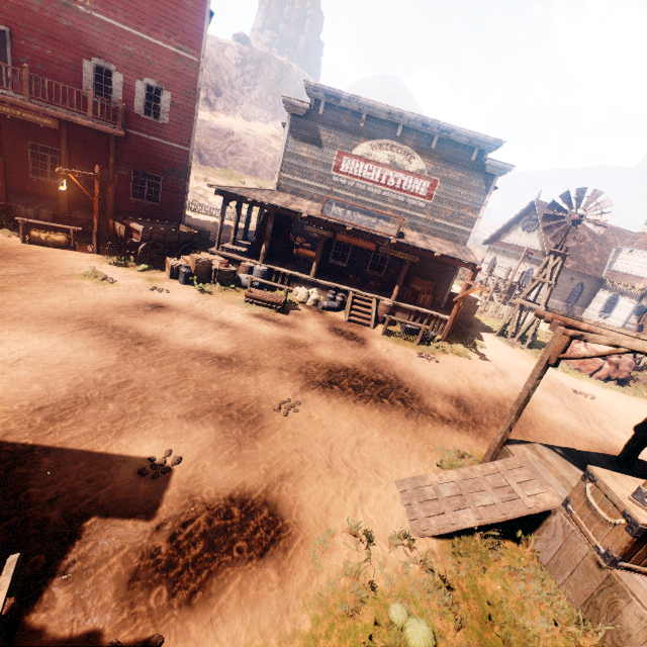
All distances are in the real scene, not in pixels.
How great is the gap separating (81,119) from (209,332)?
10586 millimetres

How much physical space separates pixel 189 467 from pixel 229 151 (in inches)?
2162

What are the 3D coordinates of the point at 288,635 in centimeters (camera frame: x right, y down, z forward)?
(-39, 344, 357)

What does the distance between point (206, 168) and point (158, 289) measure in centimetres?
3992

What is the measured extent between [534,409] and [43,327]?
14.3 metres

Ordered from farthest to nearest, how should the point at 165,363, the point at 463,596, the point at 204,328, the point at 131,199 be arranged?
1. the point at 131,199
2. the point at 204,328
3. the point at 165,363
4. the point at 463,596

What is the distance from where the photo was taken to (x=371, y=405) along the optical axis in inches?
329

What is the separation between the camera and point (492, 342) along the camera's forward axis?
16.4 meters

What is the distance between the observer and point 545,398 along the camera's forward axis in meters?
12.0

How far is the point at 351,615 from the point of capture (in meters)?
3.88

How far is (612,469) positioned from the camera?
6.76 meters

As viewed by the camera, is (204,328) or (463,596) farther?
(204,328)

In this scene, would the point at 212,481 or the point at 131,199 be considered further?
the point at 131,199

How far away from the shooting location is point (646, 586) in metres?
4.26

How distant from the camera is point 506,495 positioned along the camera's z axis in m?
5.55

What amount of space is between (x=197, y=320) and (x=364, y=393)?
5609mm

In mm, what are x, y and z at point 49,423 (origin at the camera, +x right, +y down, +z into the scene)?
(-4458, 1617, 5254)

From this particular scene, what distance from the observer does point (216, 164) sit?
46.9 m

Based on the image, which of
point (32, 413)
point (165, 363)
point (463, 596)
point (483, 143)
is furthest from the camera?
point (483, 143)

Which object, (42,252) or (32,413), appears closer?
(32,413)

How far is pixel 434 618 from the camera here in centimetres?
412

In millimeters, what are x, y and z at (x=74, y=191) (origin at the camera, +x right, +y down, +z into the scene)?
(-12289, -6506, 15953)

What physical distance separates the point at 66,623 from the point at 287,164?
52.8 feet
